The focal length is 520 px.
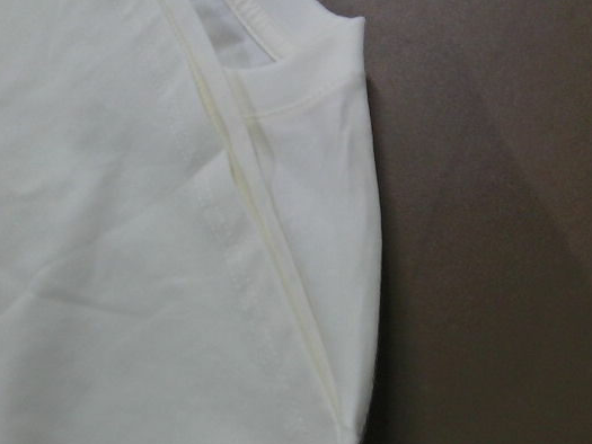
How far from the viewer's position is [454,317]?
19.6cm

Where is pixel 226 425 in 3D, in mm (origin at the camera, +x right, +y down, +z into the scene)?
(-28, 81, 210)

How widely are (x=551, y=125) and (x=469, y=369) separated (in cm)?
9.5

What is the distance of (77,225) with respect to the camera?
23.4 centimetres

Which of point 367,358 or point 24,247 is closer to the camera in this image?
point 367,358

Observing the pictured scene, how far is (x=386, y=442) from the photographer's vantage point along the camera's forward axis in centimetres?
19.9

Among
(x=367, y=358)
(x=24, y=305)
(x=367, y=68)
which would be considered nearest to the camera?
(x=367, y=358)

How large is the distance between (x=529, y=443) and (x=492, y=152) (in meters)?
0.11

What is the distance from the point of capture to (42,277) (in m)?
0.24

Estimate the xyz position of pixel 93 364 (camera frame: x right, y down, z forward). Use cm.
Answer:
(-8.8, 6.2, 22.9)

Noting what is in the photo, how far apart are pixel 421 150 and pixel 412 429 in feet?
0.35

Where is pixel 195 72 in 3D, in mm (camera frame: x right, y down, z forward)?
(-43, -64, 222)

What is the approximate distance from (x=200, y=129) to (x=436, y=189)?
101mm

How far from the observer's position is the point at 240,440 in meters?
0.21

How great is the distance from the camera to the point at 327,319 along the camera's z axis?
0.633 ft

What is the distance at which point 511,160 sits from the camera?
0.634 feet

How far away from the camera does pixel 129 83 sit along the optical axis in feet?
0.75

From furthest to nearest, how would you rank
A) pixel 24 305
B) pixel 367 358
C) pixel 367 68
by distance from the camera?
pixel 24 305, pixel 367 68, pixel 367 358

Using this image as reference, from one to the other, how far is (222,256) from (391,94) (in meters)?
0.10

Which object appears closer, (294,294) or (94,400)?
(294,294)

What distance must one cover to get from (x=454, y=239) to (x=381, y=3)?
98 mm

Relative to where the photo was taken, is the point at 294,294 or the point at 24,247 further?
the point at 24,247

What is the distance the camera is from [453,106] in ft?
0.65
